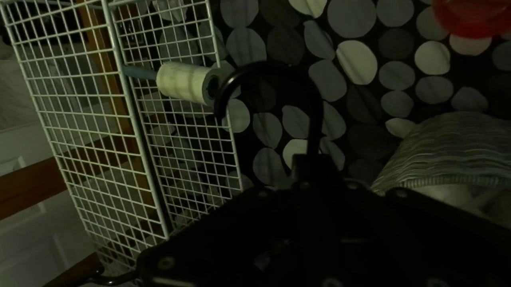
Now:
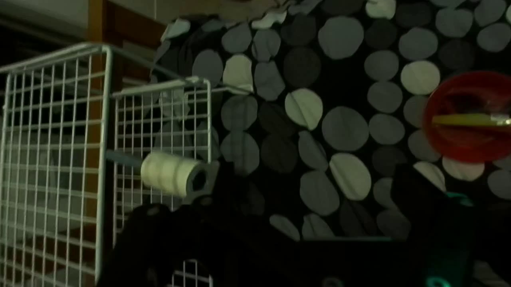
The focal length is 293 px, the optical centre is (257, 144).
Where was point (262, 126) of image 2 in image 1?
[265, 19]
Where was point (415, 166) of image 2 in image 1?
[421, 46]
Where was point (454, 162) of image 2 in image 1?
[461, 38]
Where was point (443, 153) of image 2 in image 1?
[451, 30]
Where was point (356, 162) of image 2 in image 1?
[362, 48]
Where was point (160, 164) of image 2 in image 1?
[173, 76]
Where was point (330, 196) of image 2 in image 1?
[337, 84]
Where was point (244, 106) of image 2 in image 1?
[244, 0]
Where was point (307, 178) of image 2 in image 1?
[315, 68]
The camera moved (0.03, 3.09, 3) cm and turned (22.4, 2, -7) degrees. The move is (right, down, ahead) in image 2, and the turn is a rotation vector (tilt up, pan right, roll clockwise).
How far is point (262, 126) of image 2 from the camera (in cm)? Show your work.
Same point in image 1: (265, 19)
Lens distortion: small
Corrected for the turn = (265, 19) rotated by (-22.4, -2, 7) degrees = (262, 141)
Shift in y = 141 - 126 = 15 px
Pixels from centre = 141 - 144 = -3 px
Depth = (focal length * move down - pixels from centre * move ahead) / shift = (293 * 3.09 - (-3) * 3) / 15 = (905.37 - (-9)) / 15 = 914.37 / 15 = 61.0 cm
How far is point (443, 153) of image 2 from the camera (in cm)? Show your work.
Same point in image 1: (451, 30)
Lens distortion: small
Corrected for the turn = (451, 30) rotated by (-22.4, -2, 7) degrees = (431, 172)
Shift in y = 172 - 153 = 19 px
Pixels from centre = 172 - 144 = 28 px
Depth = (focal length * move down - pixels from centre * move ahead) / shift = (293 * 3.09 - 28 * 3) / 19 = (905.37 - 84) / 19 = 821.37 / 19 = 43.2 cm
